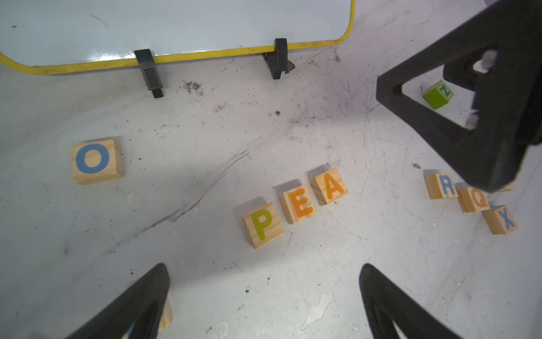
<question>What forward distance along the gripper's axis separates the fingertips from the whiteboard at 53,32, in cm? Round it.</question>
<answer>Roughly 12cm.</answer>
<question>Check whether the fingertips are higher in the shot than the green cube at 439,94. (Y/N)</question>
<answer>N.</answer>
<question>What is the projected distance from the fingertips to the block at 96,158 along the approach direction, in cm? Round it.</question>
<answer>Roughly 8cm.</answer>
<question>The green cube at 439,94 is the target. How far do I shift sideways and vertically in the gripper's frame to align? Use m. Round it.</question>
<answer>The gripper should go 0.26m to the right and 0.05m up.</answer>
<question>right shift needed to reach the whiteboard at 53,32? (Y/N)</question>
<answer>N.</answer>
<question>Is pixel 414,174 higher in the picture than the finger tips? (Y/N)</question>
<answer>Y.</answer>
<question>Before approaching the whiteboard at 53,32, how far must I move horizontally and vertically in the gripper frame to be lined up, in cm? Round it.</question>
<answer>The alignment correction needed for the whiteboard at 53,32 in gripper coordinates is 17cm to the left and 11cm up.</answer>
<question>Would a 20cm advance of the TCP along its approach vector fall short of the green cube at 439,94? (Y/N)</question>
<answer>Y.</answer>
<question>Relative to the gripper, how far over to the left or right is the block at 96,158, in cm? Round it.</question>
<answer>I'd say 14cm to the left.</answer>
